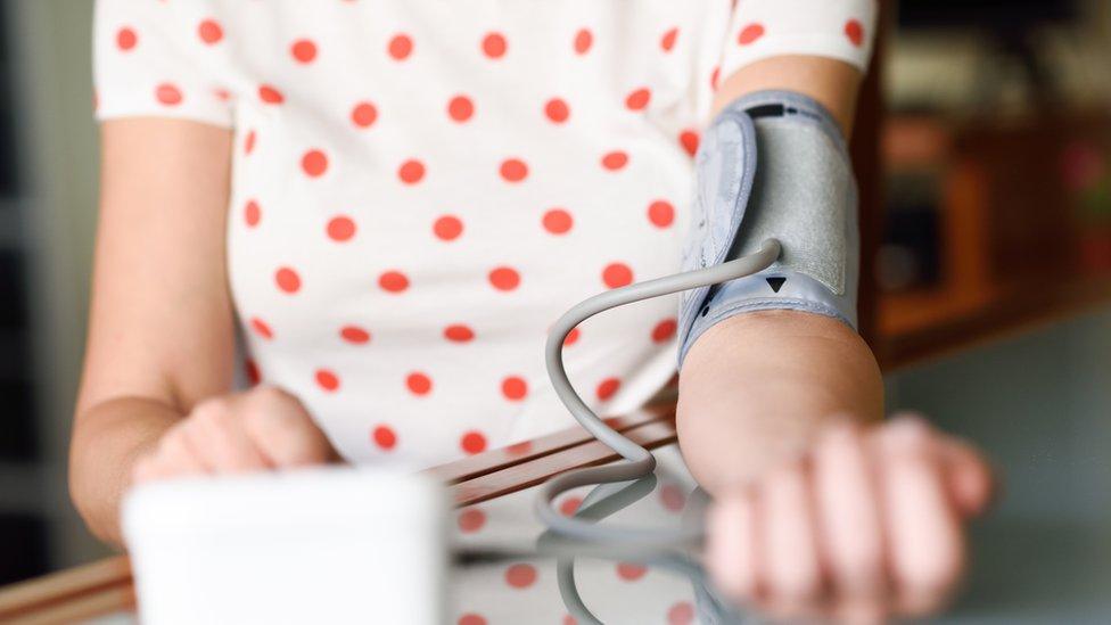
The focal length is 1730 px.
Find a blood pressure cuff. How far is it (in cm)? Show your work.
Pixel: (772, 200)
Endpoints: (760, 310), (786, 91)
Apparent size = √((786 − 760)² + (310 − 91)²) = 221 px
True size ≈ 13.0 cm
Distance = focal length × true size ÷ apparent size = 1730 × 13.0 ÷ 221 = 101.8 cm
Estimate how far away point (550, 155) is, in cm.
126.2
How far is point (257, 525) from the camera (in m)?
0.61
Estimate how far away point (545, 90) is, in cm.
128.0
